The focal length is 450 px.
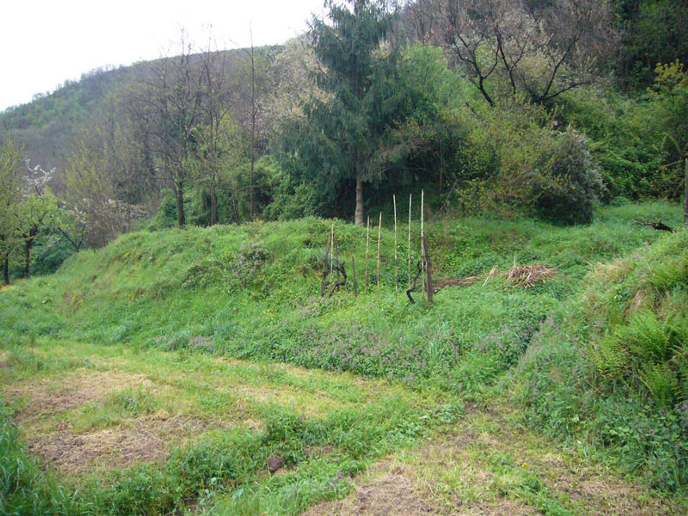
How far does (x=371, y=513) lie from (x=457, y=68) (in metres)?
26.5

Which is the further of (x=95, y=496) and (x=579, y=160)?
(x=579, y=160)

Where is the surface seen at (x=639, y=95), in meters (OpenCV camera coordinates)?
(17.72, -9.76, 26.95)

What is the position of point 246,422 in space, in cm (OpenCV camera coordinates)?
(-128, 217, 592)

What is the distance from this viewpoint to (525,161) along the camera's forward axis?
16.2m

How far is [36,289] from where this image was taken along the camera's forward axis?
64.5 ft

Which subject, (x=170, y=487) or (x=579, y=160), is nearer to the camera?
(x=170, y=487)

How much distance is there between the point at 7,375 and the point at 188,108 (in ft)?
59.5

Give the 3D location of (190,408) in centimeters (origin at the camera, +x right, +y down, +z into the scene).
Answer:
(-218, 213, 636)

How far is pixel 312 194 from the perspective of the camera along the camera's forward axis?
2133 centimetres

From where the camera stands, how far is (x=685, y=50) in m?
26.6

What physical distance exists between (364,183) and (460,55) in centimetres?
891

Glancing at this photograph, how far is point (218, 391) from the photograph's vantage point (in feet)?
23.8

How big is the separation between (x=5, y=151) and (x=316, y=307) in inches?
654

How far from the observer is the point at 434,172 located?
19.3 meters

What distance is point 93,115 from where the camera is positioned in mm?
49562

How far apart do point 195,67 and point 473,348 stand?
23.7m

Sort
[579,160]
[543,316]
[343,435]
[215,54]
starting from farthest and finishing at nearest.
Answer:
[215,54], [579,160], [543,316], [343,435]

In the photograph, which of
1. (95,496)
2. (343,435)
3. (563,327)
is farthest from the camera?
(563,327)

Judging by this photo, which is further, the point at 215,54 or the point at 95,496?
the point at 215,54

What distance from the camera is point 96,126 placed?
36.2 m

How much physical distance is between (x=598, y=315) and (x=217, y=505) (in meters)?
5.79

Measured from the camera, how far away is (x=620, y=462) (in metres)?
4.83
